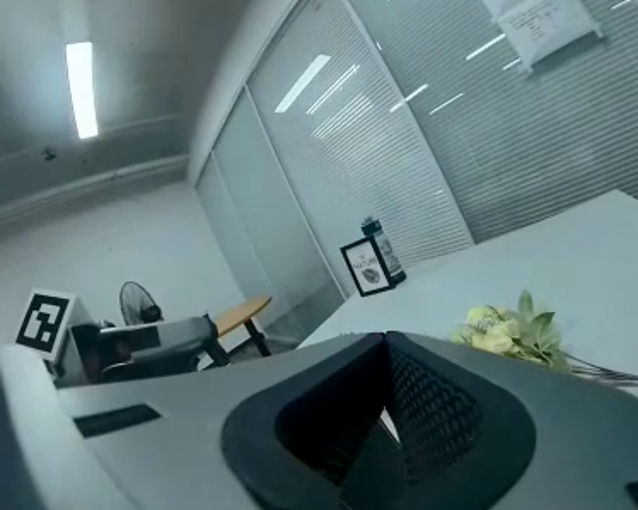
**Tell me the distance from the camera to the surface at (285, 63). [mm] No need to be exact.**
1465 millimetres

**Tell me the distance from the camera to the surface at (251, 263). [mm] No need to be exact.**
3116 millimetres

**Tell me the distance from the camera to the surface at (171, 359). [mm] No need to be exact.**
228 millimetres

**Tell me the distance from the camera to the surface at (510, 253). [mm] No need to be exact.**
568 millimetres

